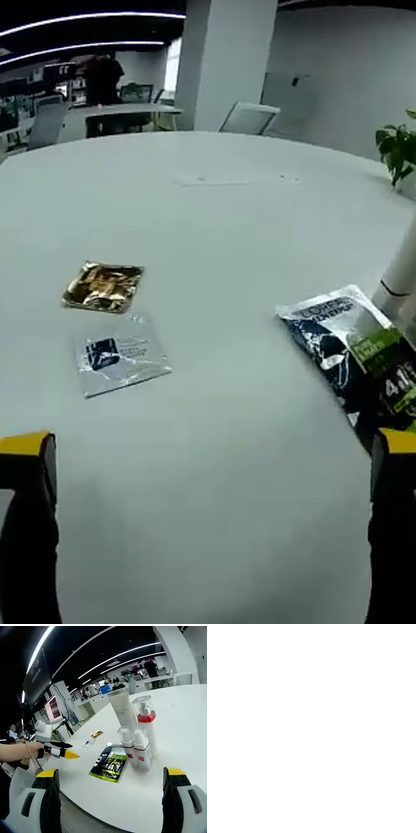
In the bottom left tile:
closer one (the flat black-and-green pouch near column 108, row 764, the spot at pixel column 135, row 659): flat black-and-green pouch near column 108, row 764
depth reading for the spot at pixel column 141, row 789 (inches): 7
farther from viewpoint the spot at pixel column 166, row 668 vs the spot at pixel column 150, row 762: spot at pixel column 166, row 668
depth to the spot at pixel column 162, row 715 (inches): 15
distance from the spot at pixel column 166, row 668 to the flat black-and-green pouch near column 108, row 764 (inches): 265
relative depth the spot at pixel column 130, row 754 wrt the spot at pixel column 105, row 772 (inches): -2
